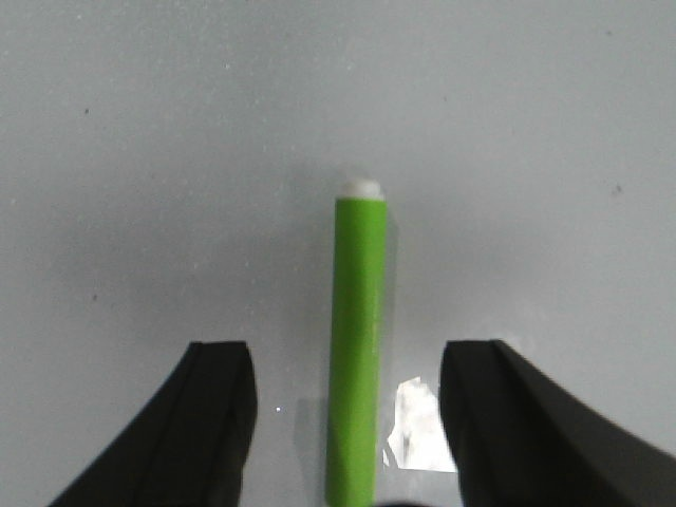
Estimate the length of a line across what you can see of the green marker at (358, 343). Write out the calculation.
Actual span: about 1.5 cm
Edges: (331, 342), (378, 344)
Span in pixels = sqrt((378 - 331)^2 + (344 - 342)^2) = 47 px
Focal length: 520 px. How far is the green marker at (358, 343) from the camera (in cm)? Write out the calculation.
Distance = focal length * actual span / span in pixels = 520 * 1.5 / 47 = 16.6 cm
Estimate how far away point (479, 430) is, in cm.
8.7
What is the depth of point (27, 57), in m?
0.173
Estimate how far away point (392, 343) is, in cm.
17.2
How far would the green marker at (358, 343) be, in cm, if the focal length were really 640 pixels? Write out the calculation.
Distance = focal length * actual span / span in pixels = 640 * 1.5 / 47 = 20.4 cm
